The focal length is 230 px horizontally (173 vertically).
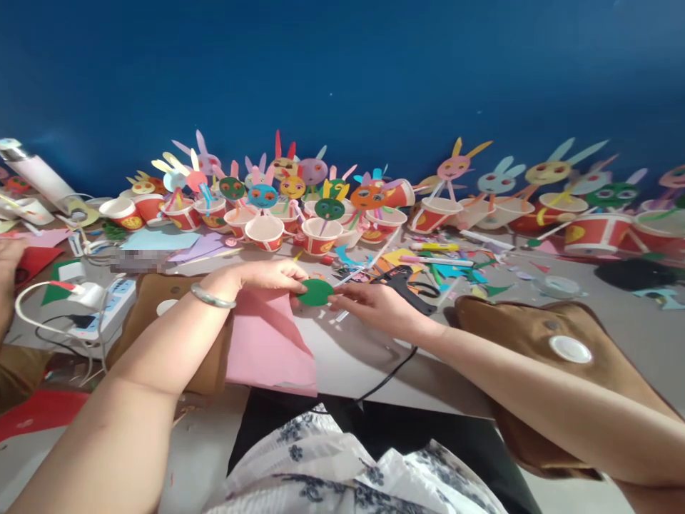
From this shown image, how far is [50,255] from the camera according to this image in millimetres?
320

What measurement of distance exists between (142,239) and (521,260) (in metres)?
0.786

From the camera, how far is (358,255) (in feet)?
1.707

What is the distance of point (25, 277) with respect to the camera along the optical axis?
0.275m

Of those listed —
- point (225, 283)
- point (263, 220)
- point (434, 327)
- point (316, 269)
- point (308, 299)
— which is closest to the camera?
point (225, 283)

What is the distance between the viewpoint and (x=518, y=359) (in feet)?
0.936

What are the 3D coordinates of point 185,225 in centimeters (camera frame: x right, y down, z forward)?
(-34.8, -9.6, 44.0)

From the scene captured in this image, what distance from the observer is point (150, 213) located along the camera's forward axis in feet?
1.393

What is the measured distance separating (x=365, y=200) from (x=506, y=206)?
0.327 metres

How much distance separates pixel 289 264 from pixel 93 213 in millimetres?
589

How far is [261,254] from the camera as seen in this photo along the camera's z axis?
464 mm

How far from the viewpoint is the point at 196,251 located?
1.349ft

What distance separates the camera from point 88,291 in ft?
0.767

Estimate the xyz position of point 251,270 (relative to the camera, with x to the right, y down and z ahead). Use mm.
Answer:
(-115, 24, 282)

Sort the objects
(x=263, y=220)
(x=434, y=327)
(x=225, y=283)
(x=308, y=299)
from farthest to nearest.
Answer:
(x=263, y=220), (x=308, y=299), (x=434, y=327), (x=225, y=283)

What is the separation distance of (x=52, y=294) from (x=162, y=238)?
0.248m

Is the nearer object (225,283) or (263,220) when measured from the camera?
(225,283)

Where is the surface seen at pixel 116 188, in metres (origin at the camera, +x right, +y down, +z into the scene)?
(-0.654, -0.277, 0.504)

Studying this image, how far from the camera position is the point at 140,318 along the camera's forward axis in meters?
0.254

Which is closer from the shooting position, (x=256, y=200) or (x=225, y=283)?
(x=225, y=283)

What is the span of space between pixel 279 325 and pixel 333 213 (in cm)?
26.7

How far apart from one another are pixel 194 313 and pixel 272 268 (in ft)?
0.404

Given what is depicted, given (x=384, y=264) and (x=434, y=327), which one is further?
(x=384, y=264)
